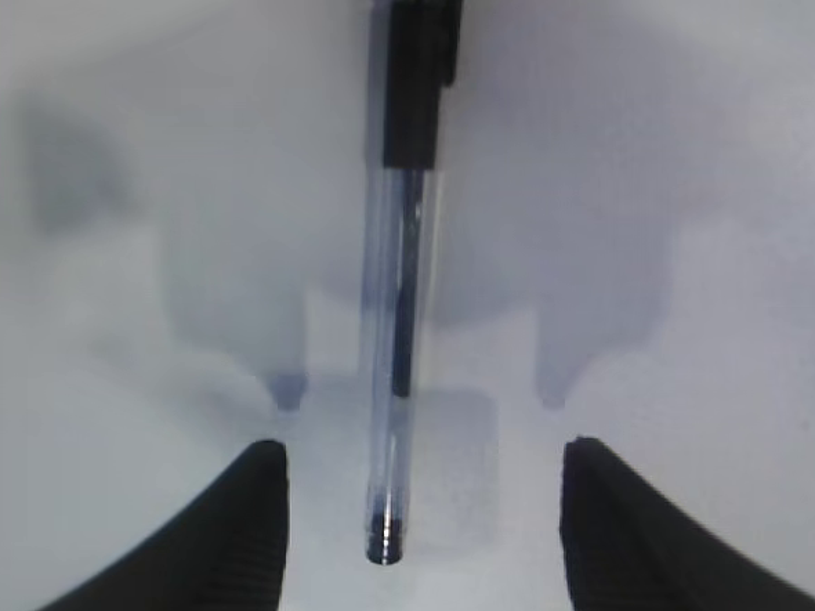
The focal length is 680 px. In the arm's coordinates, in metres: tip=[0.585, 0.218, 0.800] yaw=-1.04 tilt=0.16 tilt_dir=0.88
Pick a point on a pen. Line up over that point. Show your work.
Pen: pixel (399, 277)
Going straight down, the gripper lands at: (428, 433)
Offset right in the picture: about -0.006 m
Offset up in the picture: about 0.034 m
Picture right, in the arm's axes = (cos(yaw), sin(yaw)) = (cos(-1.04), sin(-1.04)) = (0.506, -0.862)
Picture up, in the arm's axes = (-sin(yaw), cos(yaw)) = (0.862, 0.506)
Move = offset right * picture right + offset up * picture up = -0.006 * (0.506, -0.862) + 0.034 * (0.862, 0.506) = (0.026, 0.022) m
New position = tip + move = (0.585, 0.218) + (0.026, 0.022) = (0.611, 0.240) m
Length of the move = sqrt(0.026^2 + 0.022^2) = 0.034 m
Already lined up (within 0.02 m)? 0.034 >= 0.02, so no
